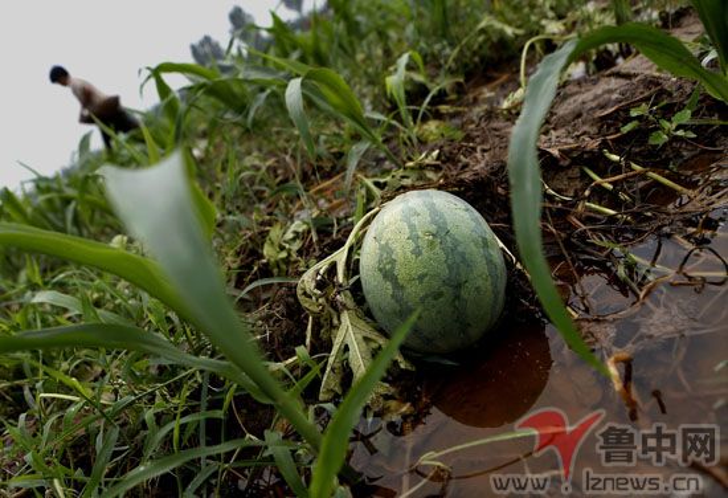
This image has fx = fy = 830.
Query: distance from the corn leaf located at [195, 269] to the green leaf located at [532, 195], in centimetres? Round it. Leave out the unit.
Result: 35
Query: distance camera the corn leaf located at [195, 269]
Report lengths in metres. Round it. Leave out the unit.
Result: 0.69
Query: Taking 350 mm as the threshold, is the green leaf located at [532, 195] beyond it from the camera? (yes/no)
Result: Yes
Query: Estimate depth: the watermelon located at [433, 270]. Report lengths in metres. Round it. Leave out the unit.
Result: 1.10
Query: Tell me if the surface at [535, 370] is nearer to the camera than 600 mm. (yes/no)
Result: No
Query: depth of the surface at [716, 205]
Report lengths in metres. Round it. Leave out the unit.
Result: 1.15
